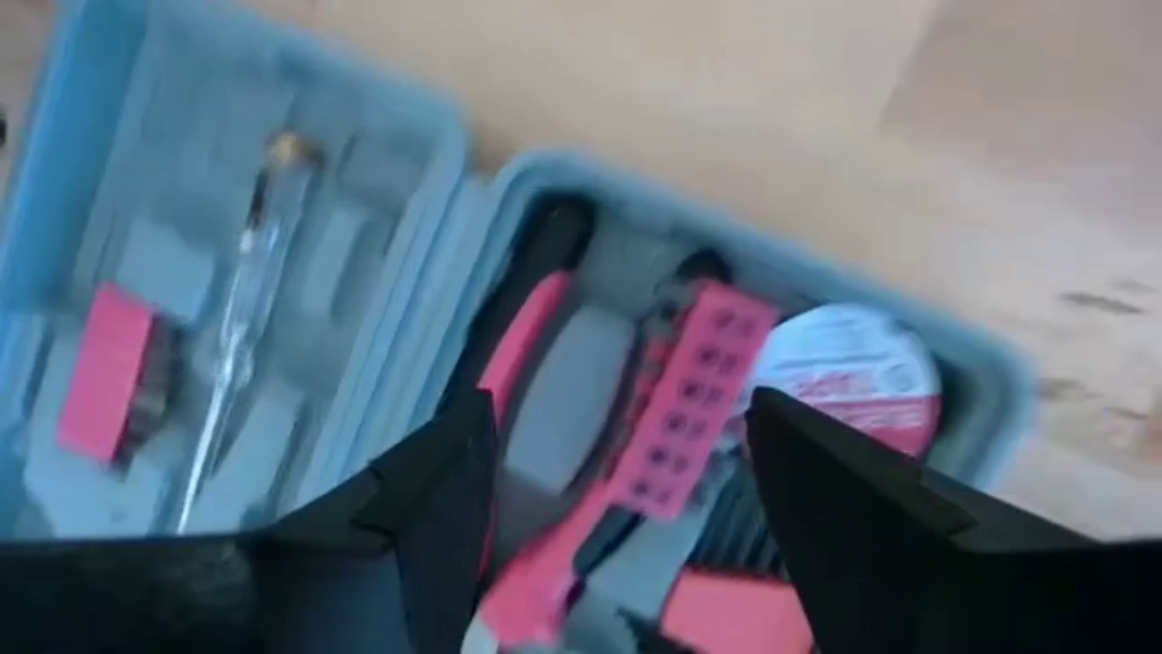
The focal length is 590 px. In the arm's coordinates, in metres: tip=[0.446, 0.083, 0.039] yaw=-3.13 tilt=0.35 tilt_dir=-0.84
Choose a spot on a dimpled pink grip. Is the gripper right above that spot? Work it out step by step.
Dimpled pink grip: at (728, 324)
Where the gripper would land: (658, 403)
Error right in the picture: about 0.015 m
Error up in the picture: about 0.018 m
Picture right, in the arm's axes = (cos(yaw), sin(yaw)) = (cos(-3.13), sin(-3.13)) = (-1.000, -0.012)
Picture up, in the arm's axes = (-sin(yaw), cos(yaw)) = (0.012, -1.000)
Move = error right * picture right + error up * picture up = 0.015 * (-1.000, -0.012) + 0.018 * (0.012, -1.000) = (-0.015, -0.018) m
Target = tip + move = (0.446, 0.083) + (-0.015, -0.018) = (0.431, 0.065) m
Distance to move = sqrt((-0.015)^2 + (-0.018)^2) = 0.023 m
Lined up (within 0.02 m)? 0.023 >= 0.02, so no
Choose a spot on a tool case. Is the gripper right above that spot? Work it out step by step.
Tool case: at (175, 79)
Where the gripper would land: (658, 403)
Error right in the picture: about -0.142 m
Error up in the picture: about 0.084 m
Picture right, in the arm's axes = (cos(yaw), sin(yaw)) = (cos(-3.13), sin(-3.13)) = (-1.000, -0.012)
Picture up, in the arm's axes = (-sin(yaw), cos(yaw)) = (0.012, -1.000)
Move = error right * picture right + error up * picture up = -0.142 * (-1.000, -0.012) + 0.084 * (0.012, -1.000) = (0.143, -0.082) m
Target = tip + move = (0.446, 0.083) + (0.143, -0.082) = (0.589, 0.001) m
Distance to move = sqrt(0.143^2 + (-0.082)^2) = 0.165 m
Lined up (within 0.02 m)? 0.165 >= 0.02, so no
